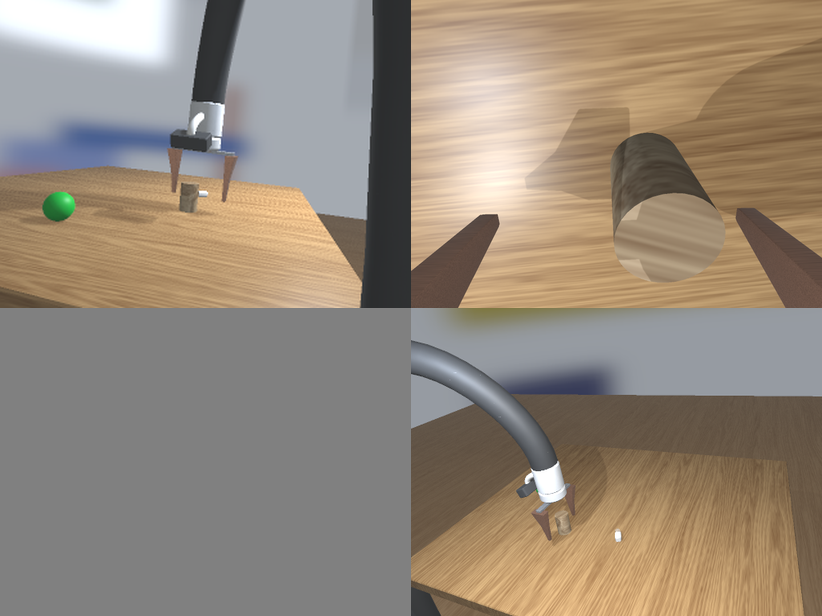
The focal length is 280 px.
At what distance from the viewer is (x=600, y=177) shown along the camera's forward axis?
0.450ft

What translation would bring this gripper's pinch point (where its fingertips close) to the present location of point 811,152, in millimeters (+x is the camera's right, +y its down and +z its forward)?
(95, -26, 23)

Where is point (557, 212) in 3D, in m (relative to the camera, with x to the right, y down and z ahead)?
(-0.030, 0.030, 0.144)

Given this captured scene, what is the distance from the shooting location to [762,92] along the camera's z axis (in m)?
0.124

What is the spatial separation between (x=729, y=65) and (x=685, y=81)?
1.9cm

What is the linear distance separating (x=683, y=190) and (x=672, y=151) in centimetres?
3.4

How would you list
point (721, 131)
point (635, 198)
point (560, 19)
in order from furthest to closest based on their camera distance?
point (721, 131) → point (560, 19) → point (635, 198)

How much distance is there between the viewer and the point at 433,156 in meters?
0.129

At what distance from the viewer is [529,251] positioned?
15.4 cm

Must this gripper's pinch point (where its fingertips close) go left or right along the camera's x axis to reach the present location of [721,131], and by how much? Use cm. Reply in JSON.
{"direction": "right", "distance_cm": 4.9}

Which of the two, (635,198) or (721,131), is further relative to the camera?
(721,131)

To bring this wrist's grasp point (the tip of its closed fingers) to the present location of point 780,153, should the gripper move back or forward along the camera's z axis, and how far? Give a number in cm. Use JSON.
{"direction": "forward", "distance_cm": 2.2}

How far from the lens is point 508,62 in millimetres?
115

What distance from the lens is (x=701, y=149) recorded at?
0.134 meters

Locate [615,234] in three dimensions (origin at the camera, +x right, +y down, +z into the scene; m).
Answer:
(0.000, 0.025, 0.085)

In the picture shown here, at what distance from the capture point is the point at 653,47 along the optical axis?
0.115 m

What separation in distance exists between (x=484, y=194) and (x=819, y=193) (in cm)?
17.2

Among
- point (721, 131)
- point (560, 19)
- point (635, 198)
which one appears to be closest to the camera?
point (635, 198)

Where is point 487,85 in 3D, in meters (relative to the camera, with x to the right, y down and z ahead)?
(-0.054, -0.029, 0.118)

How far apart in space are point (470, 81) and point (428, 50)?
1.9 centimetres

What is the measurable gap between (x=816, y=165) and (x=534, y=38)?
146 millimetres

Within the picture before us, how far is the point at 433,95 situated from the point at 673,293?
0.546 feet

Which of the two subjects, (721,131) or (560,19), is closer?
(560,19)

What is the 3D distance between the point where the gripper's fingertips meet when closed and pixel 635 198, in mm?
33

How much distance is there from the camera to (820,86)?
12.4 centimetres

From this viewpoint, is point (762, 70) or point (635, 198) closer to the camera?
point (635, 198)

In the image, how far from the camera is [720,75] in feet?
0.395
